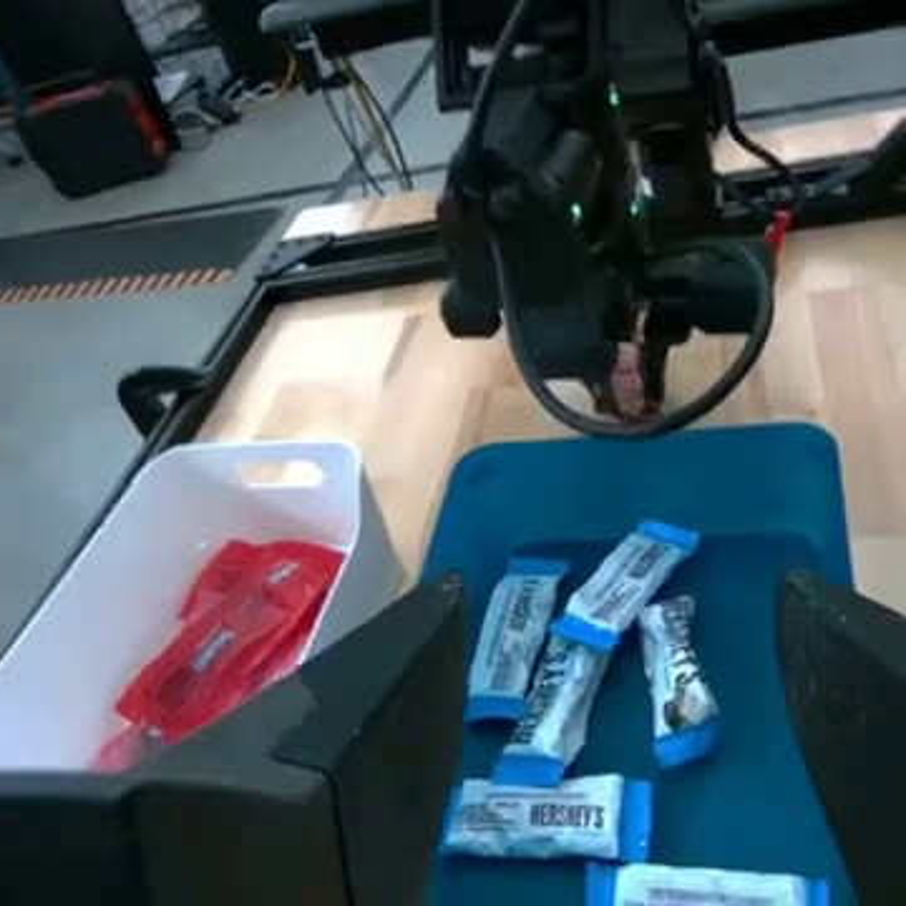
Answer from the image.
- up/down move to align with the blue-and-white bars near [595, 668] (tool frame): down: 15.9 centimetres
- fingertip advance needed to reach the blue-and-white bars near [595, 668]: 21.9 centimetres
